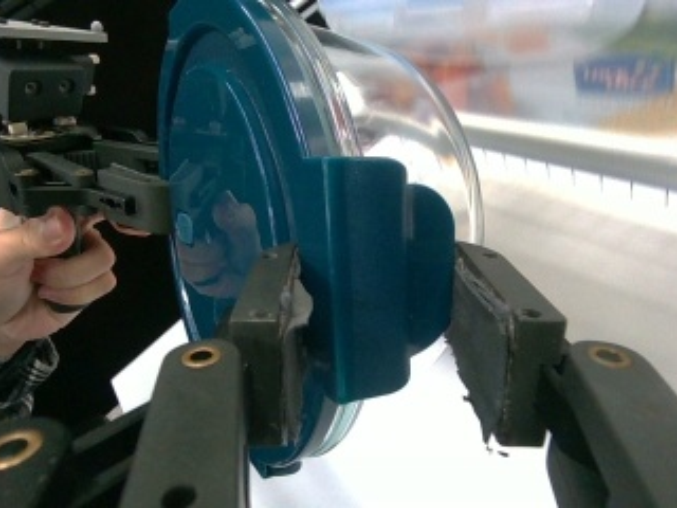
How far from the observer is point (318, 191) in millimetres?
87

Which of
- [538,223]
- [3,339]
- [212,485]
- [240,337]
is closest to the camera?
[212,485]

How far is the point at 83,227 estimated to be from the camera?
253 mm

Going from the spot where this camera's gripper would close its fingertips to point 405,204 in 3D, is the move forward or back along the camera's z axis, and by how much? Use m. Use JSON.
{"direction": "back", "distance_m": 0.022}

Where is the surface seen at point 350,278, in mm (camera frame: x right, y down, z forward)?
(2, 5, 89)

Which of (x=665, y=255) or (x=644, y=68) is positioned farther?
(x=665, y=255)

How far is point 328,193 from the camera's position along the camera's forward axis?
8.4 cm

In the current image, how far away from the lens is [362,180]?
8.5cm

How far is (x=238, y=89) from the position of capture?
4.81 inches

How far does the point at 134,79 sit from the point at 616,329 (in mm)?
1038

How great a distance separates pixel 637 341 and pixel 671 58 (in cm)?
22.5

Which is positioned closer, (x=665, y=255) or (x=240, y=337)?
(x=240, y=337)

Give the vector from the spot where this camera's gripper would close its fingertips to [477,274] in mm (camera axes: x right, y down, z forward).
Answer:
(19, -5, -22)

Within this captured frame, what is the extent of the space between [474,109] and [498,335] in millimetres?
162

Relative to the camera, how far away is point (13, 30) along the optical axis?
20.8 centimetres

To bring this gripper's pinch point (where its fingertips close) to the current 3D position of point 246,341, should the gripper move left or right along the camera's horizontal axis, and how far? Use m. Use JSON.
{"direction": "left", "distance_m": 0.022}

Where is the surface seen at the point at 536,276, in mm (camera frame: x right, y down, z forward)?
(160, 18, 373)

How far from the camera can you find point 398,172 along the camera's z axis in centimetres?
8.7

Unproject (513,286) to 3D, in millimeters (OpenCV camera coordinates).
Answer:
(32, 6, 83)

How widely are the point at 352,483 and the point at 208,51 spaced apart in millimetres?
309

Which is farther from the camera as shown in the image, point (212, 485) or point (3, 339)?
point (3, 339)

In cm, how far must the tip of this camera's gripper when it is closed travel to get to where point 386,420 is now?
28.0

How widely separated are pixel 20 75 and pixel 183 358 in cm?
21.4

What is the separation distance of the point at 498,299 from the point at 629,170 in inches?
4.95

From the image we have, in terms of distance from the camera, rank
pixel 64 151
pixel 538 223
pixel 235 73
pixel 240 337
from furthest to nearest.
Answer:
pixel 538 223, pixel 64 151, pixel 235 73, pixel 240 337

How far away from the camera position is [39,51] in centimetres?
22.7

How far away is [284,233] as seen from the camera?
11.0 cm
